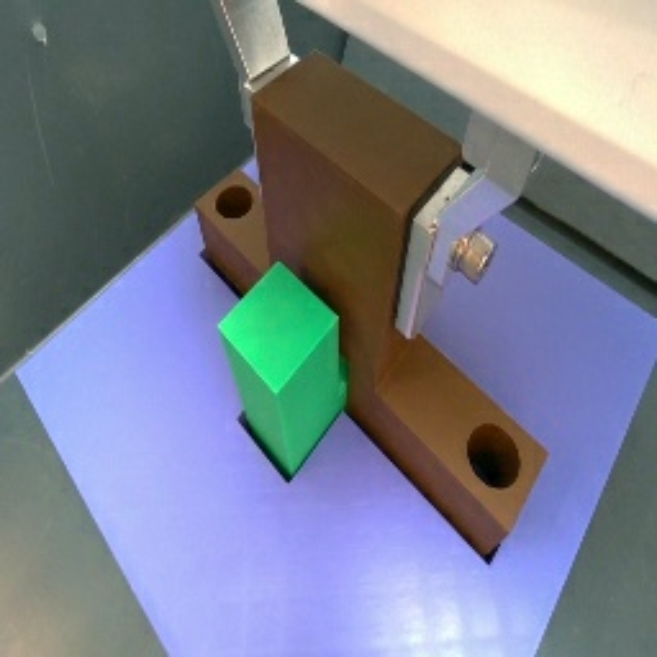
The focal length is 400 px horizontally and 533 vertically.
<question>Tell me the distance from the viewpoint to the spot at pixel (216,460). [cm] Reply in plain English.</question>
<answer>17.3 cm from the camera.</answer>
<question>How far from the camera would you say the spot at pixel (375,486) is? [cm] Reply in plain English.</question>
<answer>I'd say 16.6 cm.</answer>
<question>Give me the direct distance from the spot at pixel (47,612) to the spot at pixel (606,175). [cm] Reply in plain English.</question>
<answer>About 25.7 cm.</answer>
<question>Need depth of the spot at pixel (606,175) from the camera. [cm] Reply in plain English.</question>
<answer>The spot at pixel (606,175) sits about 6.4 cm away.</answer>
